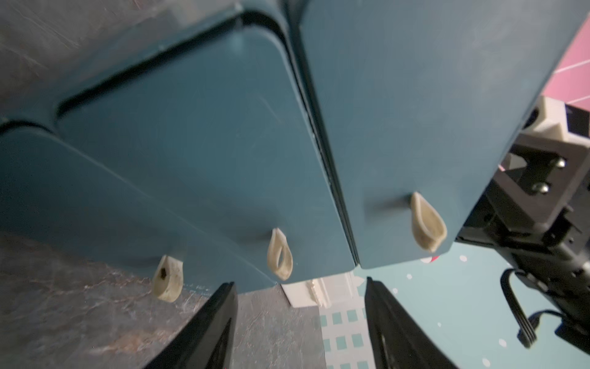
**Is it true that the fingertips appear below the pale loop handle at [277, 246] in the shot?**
yes

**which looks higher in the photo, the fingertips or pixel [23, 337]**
the fingertips

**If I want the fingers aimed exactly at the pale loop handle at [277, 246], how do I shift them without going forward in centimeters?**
left 1 centimetre; up 1 centimetre

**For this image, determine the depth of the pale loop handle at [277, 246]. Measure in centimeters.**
11 centimetres

